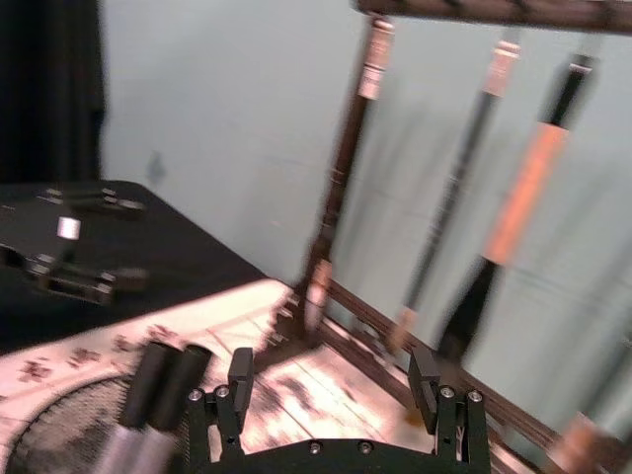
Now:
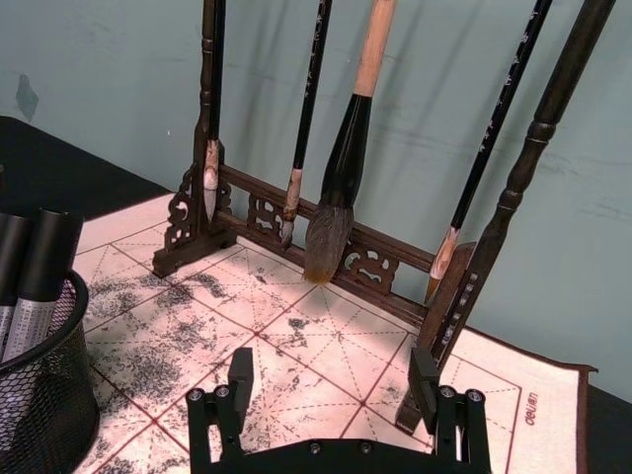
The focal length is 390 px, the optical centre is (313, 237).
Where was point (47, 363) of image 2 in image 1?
out of view
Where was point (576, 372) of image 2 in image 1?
out of view
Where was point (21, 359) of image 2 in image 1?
out of view
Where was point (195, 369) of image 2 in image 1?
out of view
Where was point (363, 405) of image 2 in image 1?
out of view
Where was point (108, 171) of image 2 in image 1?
[214, 248]
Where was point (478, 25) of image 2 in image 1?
[619, 182]
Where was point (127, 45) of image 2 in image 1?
[252, 143]
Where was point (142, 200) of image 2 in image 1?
[242, 287]
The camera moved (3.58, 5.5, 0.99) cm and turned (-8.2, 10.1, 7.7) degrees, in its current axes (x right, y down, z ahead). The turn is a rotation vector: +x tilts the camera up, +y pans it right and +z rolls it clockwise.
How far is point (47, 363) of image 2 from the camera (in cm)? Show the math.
In image 1: out of view, so can't triangulate
Depth by eye ≈ 17.3 cm
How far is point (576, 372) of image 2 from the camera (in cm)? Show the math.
In image 1: out of view, so can't triangulate
Depth by eye ≈ 33.1 cm
